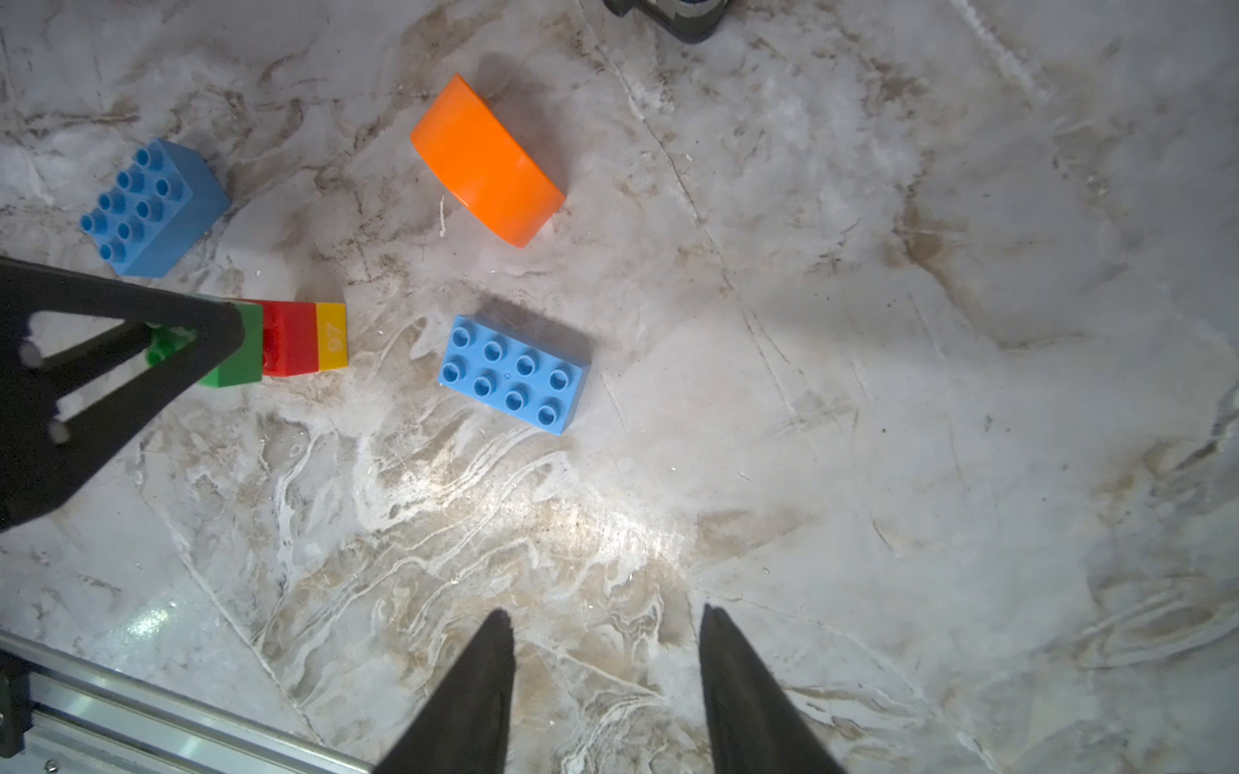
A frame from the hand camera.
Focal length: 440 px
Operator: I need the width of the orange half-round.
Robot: Close to 3.1 cm.
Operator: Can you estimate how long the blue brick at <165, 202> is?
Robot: Maybe 6.9 cm.
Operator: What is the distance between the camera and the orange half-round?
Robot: About 17.0 cm from the camera.
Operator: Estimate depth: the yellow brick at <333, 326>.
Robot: Around 22.2 cm.
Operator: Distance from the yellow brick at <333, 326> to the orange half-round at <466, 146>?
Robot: They're about 11.6 cm apart.
